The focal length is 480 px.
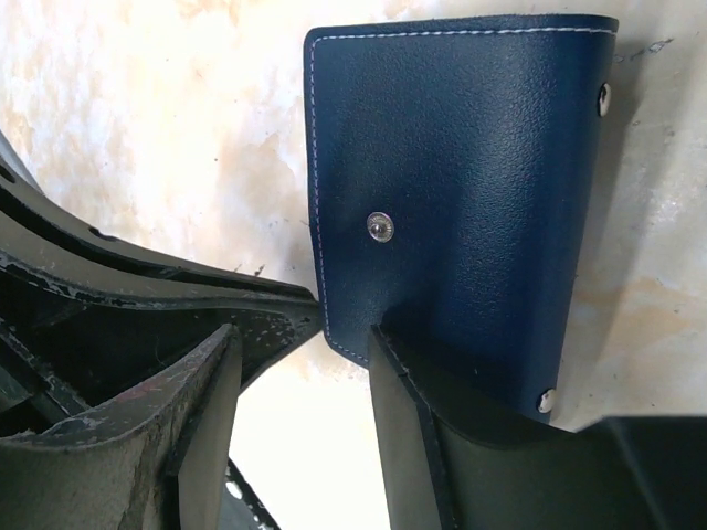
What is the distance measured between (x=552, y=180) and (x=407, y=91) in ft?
0.13

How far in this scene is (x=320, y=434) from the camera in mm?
197

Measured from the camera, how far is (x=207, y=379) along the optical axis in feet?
0.34

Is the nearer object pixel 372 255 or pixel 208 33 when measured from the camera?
pixel 372 255

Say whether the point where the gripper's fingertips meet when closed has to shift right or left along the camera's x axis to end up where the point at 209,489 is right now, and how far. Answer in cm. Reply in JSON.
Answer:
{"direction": "left", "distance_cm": 1.7}

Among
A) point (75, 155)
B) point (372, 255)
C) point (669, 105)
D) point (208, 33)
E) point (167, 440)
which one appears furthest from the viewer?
point (75, 155)

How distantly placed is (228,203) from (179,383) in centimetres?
13.8

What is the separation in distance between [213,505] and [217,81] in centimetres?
17.6

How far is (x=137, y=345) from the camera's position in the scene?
0.14 m

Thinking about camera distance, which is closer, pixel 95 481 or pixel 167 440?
pixel 95 481

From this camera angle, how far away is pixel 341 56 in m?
0.13

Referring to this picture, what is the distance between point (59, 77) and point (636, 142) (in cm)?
37.0

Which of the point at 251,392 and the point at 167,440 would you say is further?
the point at 251,392

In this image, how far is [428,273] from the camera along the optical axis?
0.428 ft

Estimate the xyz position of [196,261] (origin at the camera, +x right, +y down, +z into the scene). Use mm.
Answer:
(-81, -2, 241)

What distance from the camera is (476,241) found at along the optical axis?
0.12m

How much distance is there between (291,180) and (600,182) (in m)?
0.11

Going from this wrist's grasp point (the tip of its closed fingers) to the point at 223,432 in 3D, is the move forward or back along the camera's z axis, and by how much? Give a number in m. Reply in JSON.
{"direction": "back", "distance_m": 0.029}

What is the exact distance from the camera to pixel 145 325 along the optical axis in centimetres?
13.7

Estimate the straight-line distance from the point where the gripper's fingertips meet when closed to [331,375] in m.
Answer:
0.05

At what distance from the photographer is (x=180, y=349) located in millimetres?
148

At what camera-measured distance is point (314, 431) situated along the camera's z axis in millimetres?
200

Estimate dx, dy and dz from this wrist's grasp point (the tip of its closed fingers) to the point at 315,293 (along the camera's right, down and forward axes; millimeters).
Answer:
(-1, -10, 40)

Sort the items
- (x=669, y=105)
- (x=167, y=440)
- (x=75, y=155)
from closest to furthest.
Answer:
1. (x=167, y=440)
2. (x=669, y=105)
3. (x=75, y=155)

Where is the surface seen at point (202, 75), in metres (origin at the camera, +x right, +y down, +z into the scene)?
(-0.071, -0.089, 0.219)

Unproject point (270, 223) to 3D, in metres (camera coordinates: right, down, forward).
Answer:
(-0.036, -0.017, 0.201)

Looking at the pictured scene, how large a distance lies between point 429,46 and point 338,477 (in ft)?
0.53
